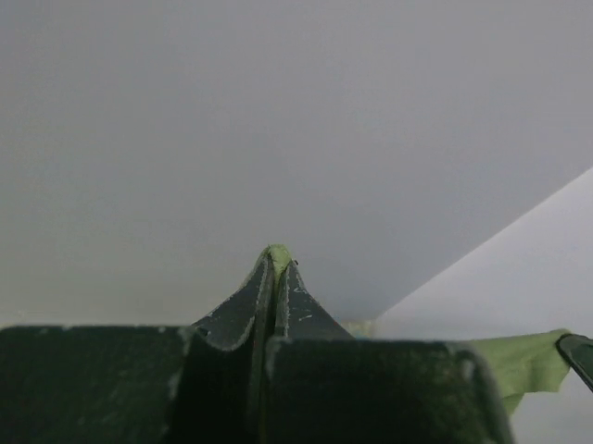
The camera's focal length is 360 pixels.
- the surface at [285, 241] depth from viewpoint (millimeters): 565
- the surface at [422, 136] camera range (millimeters): 460
- the surface at [80, 376] distance from lens (millimeters): 31
- the surface at [256, 294] distance from lens (millimeters): 102
